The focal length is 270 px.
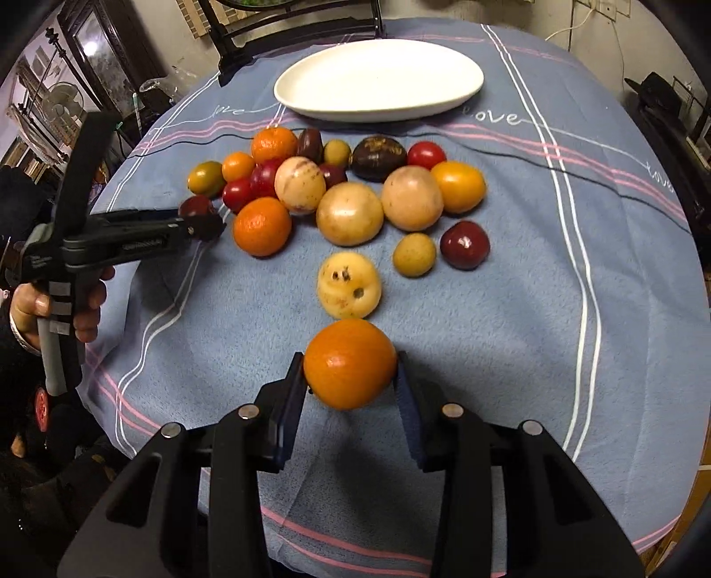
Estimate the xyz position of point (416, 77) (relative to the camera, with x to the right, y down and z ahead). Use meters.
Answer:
(0.082, -0.273, 0.265)

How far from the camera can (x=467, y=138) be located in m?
0.21

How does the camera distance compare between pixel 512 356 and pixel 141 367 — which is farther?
pixel 141 367

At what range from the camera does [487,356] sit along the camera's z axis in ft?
0.46

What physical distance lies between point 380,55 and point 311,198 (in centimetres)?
32.0

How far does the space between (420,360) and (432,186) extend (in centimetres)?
10.4

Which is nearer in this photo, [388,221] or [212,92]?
[388,221]

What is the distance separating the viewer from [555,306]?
13.9 cm

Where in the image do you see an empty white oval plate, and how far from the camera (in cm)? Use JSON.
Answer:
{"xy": [378, 80], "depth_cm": 27.3}

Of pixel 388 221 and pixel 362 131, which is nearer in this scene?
pixel 388 221

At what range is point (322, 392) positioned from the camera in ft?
0.32

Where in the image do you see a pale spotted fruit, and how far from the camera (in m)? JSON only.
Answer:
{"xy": [349, 286], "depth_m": 0.143}

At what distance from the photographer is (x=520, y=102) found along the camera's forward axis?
217 mm

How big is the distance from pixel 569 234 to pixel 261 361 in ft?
0.79

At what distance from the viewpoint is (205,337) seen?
17.9cm

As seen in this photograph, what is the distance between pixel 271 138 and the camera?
0.21 meters

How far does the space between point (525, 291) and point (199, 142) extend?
417mm

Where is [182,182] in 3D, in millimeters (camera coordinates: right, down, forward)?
(-206, -131, 267)

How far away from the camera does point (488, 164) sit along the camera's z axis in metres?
0.19
